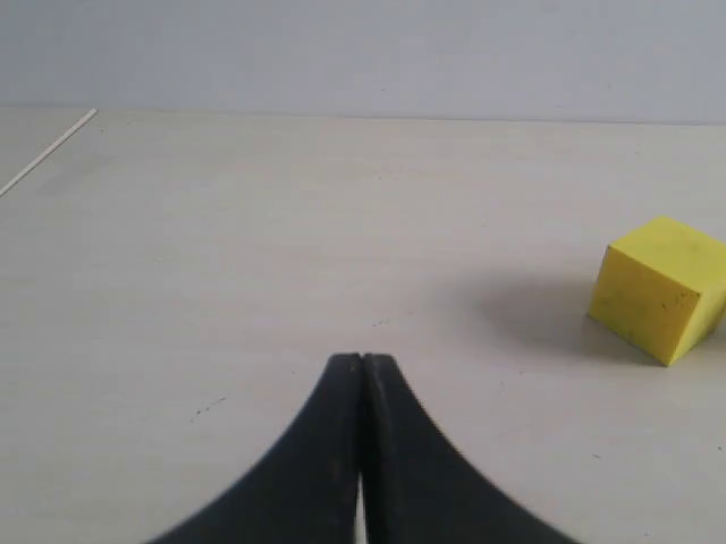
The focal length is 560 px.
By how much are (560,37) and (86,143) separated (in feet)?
1.71

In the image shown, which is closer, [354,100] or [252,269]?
[252,269]

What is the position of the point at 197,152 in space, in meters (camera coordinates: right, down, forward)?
(-0.173, -0.100, 0.594)

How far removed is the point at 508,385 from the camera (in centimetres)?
33.8

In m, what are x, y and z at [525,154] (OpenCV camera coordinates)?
(0.173, -0.097, 0.589)

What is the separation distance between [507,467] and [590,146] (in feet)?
1.37

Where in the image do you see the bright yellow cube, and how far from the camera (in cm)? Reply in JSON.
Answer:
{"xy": [660, 289], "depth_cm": 33.4}

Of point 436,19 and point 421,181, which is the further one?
point 436,19

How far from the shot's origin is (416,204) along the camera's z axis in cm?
50.7

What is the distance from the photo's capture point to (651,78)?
2.030ft

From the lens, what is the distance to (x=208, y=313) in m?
0.39

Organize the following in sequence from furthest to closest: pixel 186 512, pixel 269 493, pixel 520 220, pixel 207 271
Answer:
1. pixel 520 220
2. pixel 207 271
3. pixel 186 512
4. pixel 269 493

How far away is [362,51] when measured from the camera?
0.62 meters

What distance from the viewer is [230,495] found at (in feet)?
0.22

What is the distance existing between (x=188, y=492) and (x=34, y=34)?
0.58 meters

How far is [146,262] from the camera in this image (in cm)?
43.8

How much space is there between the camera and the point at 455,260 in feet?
1.44

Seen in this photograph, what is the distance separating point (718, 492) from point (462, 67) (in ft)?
1.57
